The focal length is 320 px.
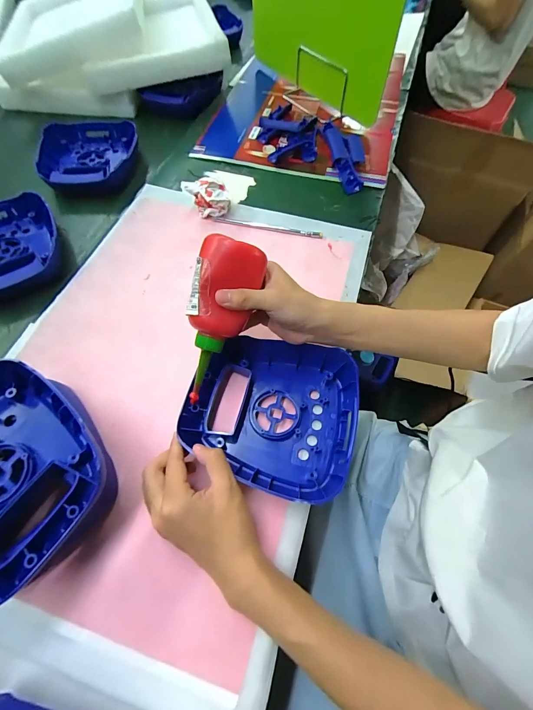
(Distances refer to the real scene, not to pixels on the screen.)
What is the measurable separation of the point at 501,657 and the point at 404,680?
0.080 meters

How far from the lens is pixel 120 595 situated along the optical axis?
290mm

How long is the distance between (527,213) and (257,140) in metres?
0.936

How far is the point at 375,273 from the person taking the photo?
102.3 cm

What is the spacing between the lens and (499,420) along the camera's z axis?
0.400 m

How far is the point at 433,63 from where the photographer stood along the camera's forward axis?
122.2cm

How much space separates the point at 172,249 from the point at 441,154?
99.0 centimetres

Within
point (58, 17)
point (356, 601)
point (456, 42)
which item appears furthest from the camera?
point (456, 42)

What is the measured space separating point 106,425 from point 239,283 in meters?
0.220

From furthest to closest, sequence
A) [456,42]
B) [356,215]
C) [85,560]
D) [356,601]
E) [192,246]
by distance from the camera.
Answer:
1. [456,42]
2. [356,215]
3. [192,246]
4. [356,601]
5. [85,560]

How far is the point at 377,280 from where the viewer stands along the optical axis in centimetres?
101.7

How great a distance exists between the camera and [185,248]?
496 millimetres

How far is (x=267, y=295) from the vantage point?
0.319 meters

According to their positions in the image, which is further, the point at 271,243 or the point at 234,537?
the point at 271,243

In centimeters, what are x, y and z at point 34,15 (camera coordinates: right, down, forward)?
(-54.7, -80.2, 75.7)

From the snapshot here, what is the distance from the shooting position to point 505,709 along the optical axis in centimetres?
26.4

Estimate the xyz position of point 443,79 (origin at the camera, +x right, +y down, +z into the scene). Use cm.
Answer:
(65.3, -101.4, 118.1)

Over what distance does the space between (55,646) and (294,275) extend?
0.484 metres

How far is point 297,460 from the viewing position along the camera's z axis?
34.2 centimetres

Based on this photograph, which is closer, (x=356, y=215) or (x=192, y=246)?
(x=192, y=246)

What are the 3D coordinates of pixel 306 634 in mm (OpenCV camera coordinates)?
(30, 213, 244)

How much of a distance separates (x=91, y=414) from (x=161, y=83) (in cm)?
65.8

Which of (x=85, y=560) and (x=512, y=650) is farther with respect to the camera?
(x=85, y=560)
